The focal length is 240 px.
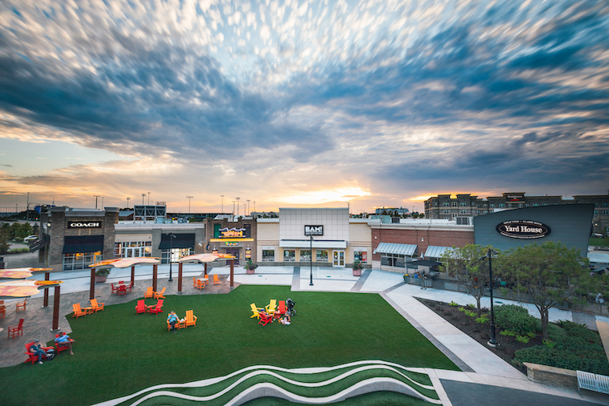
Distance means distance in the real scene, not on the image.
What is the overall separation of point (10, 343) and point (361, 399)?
65.0 ft

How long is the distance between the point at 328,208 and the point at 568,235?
2528cm

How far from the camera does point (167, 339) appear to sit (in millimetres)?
14945

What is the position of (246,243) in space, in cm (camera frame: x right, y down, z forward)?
(-892, 632, 3772)

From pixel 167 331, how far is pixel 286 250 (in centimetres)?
2277

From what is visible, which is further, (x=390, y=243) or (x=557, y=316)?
(x=390, y=243)

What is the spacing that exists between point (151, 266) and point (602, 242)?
92.6m

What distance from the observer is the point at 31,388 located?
34.3 feet

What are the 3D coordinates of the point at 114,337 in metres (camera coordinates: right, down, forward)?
(-11.75, 8.33, 15.09)

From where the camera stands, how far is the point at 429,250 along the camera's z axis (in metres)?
30.1

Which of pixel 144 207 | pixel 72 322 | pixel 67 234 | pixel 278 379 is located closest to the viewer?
pixel 278 379

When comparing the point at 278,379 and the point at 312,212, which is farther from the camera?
the point at 312,212

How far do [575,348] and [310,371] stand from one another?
14.5 m

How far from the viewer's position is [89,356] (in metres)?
12.9

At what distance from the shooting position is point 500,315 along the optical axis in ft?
54.6

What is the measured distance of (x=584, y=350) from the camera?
12.9m

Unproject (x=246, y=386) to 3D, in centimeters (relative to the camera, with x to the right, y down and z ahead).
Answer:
(-245, 778, 1035)

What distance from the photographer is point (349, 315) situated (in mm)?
19078

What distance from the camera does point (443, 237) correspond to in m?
29.9

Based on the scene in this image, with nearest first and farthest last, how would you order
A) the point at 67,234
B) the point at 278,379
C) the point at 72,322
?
the point at 278,379, the point at 72,322, the point at 67,234

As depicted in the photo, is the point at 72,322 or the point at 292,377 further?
the point at 72,322

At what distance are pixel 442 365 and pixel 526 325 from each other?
7.66m

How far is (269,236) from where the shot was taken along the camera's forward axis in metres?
38.0
